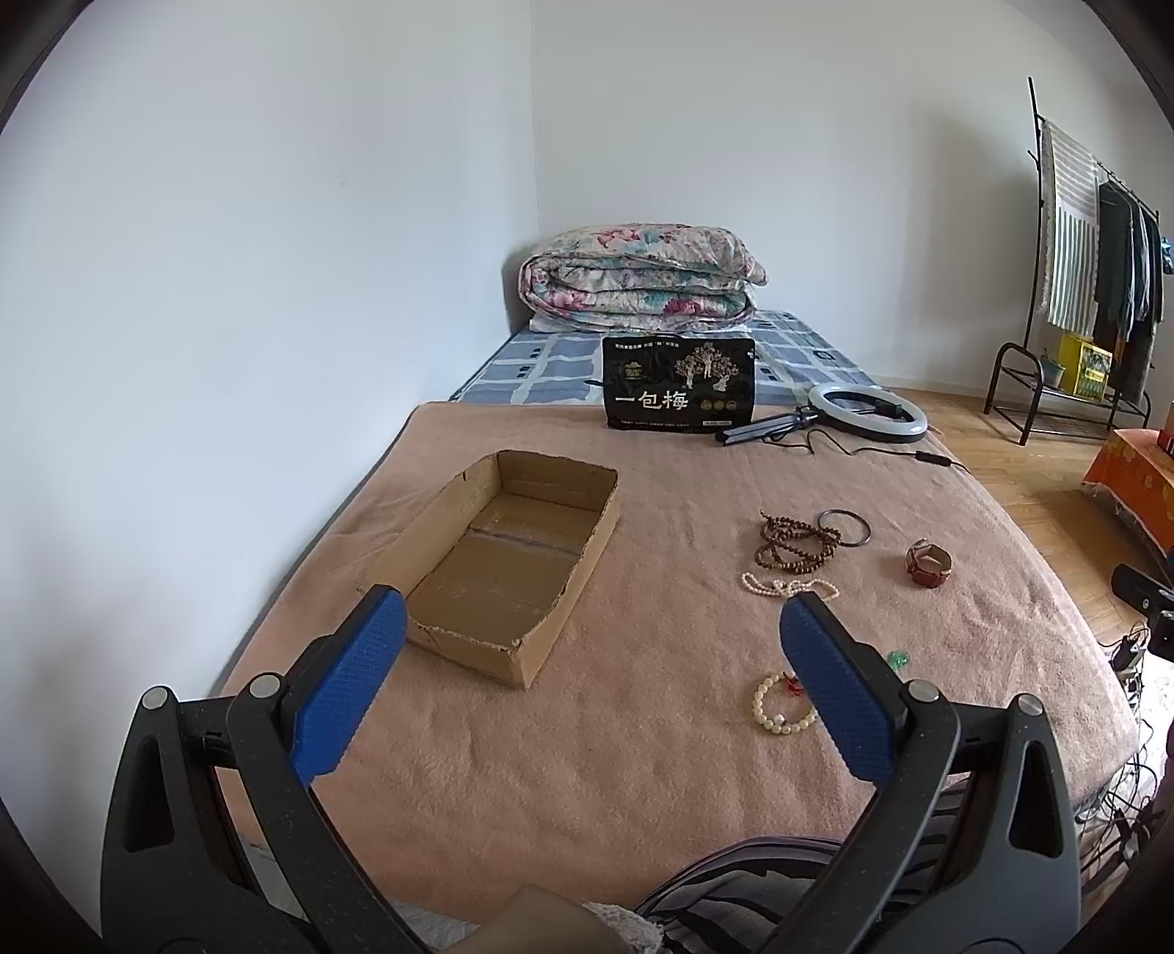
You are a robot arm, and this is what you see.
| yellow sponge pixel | Can't see any yellow sponge. |
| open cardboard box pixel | (507, 558) |
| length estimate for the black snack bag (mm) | 240 |
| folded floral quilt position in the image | (639, 279) |
